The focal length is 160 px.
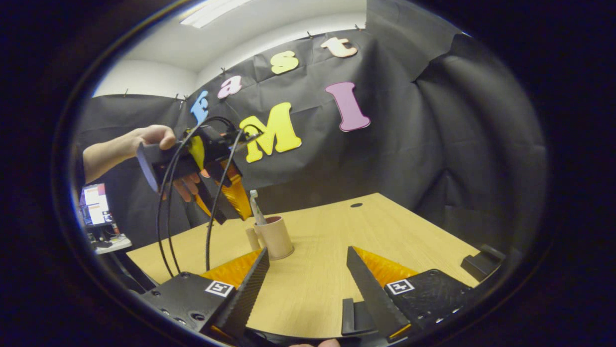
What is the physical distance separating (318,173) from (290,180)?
0.501 feet

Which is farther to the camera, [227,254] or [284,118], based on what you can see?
[284,118]

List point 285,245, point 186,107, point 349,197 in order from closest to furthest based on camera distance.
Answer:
1. point 285,245
2. point 349,197
3. point 186,107

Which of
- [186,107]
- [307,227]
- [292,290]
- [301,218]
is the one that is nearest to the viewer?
[292,290]

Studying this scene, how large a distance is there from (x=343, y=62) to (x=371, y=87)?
27.3 cm

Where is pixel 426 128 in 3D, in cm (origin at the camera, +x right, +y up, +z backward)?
(58.3, 26.0, -59.2)

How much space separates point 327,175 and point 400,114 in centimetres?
51.7

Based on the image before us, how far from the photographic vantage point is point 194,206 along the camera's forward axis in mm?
992

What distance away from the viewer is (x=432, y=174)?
1.968ft

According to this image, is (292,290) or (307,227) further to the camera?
(307,227)

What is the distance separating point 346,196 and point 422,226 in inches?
18.94

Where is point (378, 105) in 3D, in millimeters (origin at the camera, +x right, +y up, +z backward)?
(348, 382, -662)

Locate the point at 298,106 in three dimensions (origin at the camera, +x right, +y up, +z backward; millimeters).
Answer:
(-50, 405, -781)

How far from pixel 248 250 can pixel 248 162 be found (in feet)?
1.96

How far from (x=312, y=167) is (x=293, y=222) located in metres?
0.31

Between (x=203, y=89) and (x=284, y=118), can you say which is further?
(x=203, y=89)

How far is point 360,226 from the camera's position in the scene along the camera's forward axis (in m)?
0.41

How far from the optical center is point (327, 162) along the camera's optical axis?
75.4cm

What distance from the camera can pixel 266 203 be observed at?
0.85 meters

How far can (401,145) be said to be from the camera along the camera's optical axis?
651 mm

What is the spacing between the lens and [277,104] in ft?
2.70

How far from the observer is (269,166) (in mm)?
829

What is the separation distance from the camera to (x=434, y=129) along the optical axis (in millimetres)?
575
